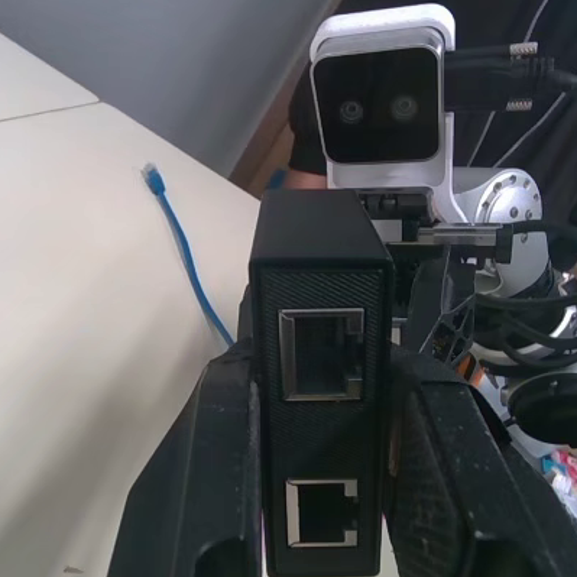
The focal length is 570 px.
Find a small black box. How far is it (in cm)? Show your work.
Location: (321, 383)
Opposite edges: (258, 383), (388, 383)
Size in the image = 388 - 258 = 130 px
Actual size ≈ 1.9 cm
Depth = focal length · actual size / size in the image = 570 · 1.9 / 130 = 8.3 cm
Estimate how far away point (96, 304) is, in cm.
34.0
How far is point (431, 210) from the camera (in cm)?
18.8
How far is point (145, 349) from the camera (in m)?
0.336
